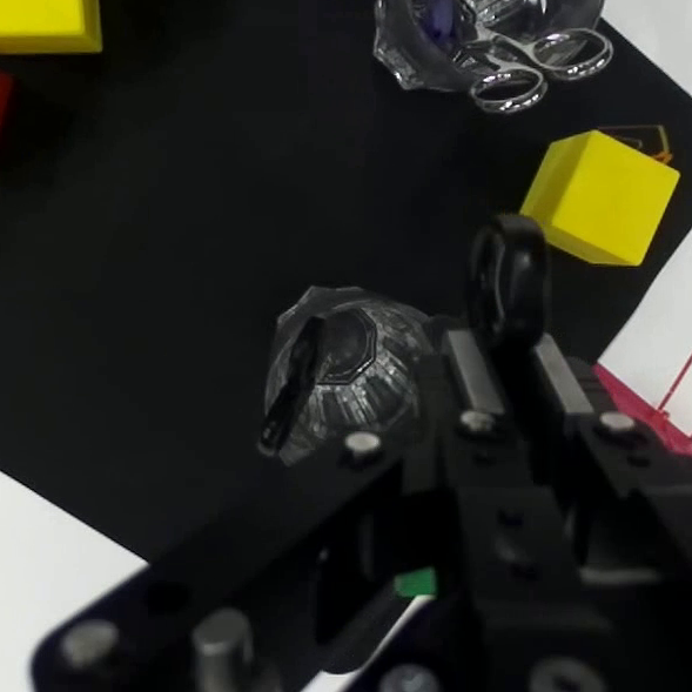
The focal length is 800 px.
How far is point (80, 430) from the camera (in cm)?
41.1
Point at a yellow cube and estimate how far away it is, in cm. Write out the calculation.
Pixel: (603, 188)
Edges: (538, 172), (657, 226)
Apparent span = √((657 − 538)² + (226 − 172)²) = 131 px
Actual span ≈ 6.3 cm
Depth = focal length × actual span ÷ apparent span = 800 × 6.3 ÷ 131 = 38.5 cm
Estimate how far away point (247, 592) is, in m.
0.091
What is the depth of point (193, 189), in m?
0.402
